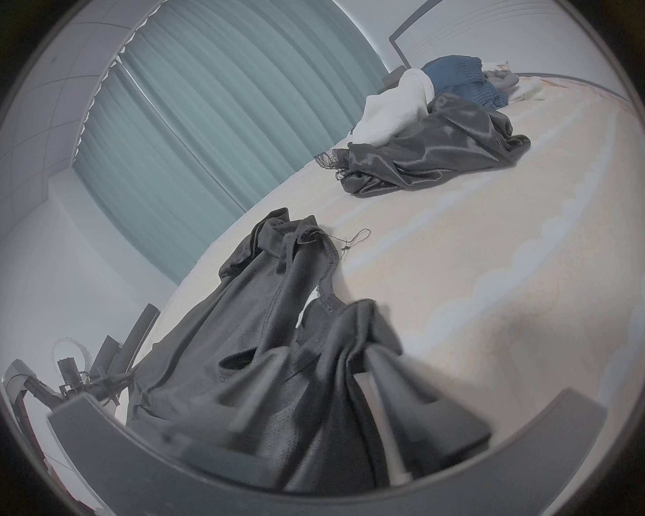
Tell me the distance from the camera to point <446, 311>.
[A] 5 centimetres
[B] 10 centimetres
[C] 7 centimetres
C
Tell me the distance from the camera to point <292, 144>.
[A] 124 centimetres
[B] 72 centimetres
A
Tell me the distance from the camera to point <273, 249>.
[A] 42 centimetres
[B] 20 centimetres
[C] 29 centimetres
[D] 60 centimetres
B
Tell me the distance from the camera to point <245, 304>.
[A] 29 centimetres
[B] 19 centimetres
B
Tell me the distance from the camera to point <434, 319>.
[A] 7 centimetres
[B] 11 centimetres
A
